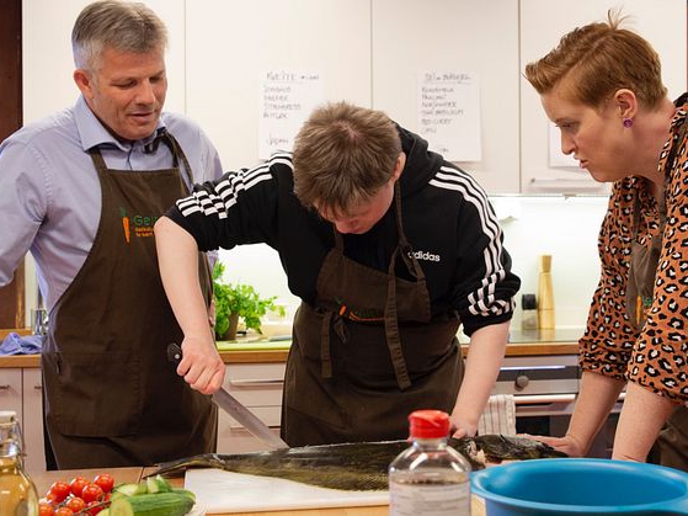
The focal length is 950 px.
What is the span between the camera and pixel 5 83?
3556 mm

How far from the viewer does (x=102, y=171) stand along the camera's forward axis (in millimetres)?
2045

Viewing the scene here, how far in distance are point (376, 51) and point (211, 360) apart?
2.02 meters

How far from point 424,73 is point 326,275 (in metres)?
1.77

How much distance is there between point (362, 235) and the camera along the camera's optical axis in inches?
76.2

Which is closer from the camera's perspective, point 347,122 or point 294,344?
point 347,122

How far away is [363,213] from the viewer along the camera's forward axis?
175 cm

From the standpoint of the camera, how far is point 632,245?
175cm

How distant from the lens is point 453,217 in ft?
6.30

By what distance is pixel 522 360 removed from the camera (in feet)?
10.9

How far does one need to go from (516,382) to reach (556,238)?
39.4 inches

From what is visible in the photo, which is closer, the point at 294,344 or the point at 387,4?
the point at 294,344

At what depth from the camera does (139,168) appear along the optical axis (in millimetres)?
2124

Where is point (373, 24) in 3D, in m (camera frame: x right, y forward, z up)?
(0.11, 3.47, 0.85)

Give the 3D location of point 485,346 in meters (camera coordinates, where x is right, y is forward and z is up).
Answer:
(0.28, 1.88, -0.17)

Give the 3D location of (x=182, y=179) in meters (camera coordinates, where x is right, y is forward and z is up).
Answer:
(-0.37, 2.16, 0.18)

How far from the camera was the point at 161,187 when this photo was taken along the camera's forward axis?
83.2 inches

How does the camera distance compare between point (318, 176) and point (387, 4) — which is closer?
point (318, 176)

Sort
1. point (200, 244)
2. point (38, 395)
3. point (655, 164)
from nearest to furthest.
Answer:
point (655, 164), point (200, 244), point (38, 395)

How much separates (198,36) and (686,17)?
1.93 metres

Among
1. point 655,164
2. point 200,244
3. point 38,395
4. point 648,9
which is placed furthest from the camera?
point 648,9

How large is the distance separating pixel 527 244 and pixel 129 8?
7.98 feet

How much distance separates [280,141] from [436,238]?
5.19 ft
